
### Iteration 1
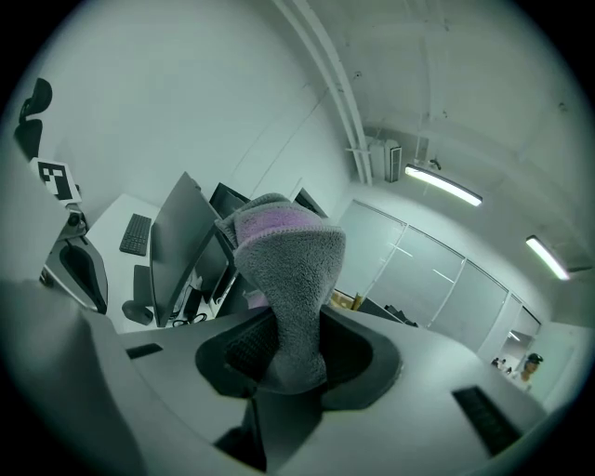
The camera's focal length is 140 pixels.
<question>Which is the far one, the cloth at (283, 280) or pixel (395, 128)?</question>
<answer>pixel (395, 128)</answer>

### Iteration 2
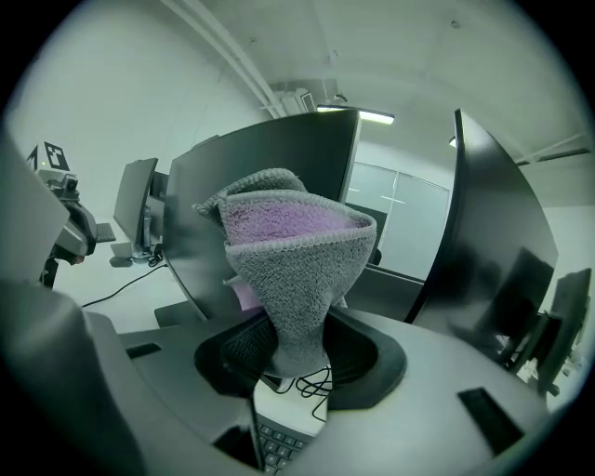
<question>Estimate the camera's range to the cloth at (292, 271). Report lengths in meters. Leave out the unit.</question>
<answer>0.07</answer>
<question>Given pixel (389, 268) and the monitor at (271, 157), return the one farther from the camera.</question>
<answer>pixel (389, 268)</answer>

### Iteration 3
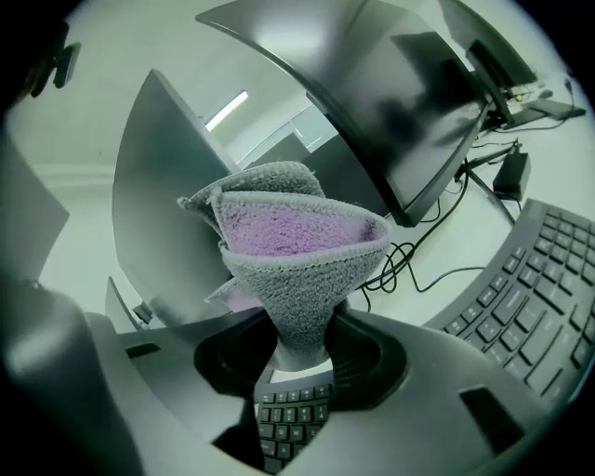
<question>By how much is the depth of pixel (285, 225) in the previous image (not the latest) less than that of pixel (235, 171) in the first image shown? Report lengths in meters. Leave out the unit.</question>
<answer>1.23</answer>
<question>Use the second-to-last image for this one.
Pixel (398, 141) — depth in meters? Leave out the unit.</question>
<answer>2.13</answer>
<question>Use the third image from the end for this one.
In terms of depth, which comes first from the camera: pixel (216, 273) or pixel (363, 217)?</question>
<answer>pixel (216, 273)</answer>
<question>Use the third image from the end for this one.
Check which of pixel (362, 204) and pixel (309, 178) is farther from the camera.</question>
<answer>pixel (362, 204)</answer>
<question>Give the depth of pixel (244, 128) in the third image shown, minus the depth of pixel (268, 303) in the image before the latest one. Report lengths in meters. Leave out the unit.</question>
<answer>2.27</answer>
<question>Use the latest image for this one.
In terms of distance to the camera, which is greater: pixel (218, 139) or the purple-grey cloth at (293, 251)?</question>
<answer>pixel (218, 139)</answer>
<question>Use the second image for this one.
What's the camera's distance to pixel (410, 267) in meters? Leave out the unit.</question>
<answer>2.26</answer>
